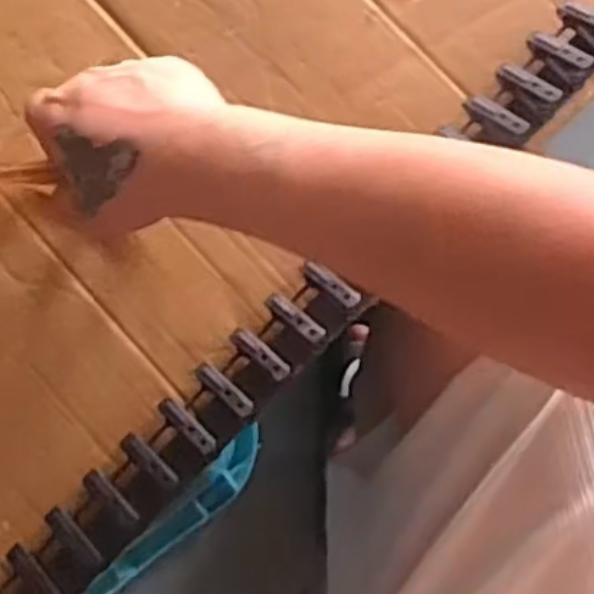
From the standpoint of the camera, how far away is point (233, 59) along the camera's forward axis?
0.54 m

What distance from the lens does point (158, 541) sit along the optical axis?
803 millimetres

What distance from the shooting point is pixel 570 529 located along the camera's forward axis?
1.704 ft

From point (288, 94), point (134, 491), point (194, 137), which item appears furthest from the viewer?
point (288, 94)

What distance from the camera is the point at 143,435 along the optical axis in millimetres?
502

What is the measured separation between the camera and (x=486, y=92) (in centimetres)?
54.0

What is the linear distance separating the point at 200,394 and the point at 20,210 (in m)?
0.15

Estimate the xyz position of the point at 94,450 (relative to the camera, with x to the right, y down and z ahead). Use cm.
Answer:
(-11.1, 8.4, 49.7)

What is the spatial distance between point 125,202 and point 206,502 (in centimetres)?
47.1

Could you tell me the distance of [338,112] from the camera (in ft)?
1.77

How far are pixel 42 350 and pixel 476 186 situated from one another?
0.904 feet

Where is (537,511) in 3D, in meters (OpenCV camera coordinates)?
(0.137, 0.122, 0.527)

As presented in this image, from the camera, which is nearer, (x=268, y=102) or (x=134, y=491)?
(x=134, y=491)

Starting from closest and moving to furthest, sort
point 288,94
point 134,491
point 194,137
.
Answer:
point 194,137
point 134,491
point 288,94

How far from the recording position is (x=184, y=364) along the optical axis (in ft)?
1.69

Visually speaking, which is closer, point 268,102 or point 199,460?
point 199,460

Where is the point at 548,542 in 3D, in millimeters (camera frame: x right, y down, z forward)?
(142, 139, 522)

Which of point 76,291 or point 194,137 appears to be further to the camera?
point 76,291

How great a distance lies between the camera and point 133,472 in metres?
0.49

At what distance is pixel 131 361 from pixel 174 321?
0.110ft

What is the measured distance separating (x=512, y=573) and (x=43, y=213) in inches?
13.35

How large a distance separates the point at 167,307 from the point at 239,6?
19.0 centimetres

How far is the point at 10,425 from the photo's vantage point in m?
0.50
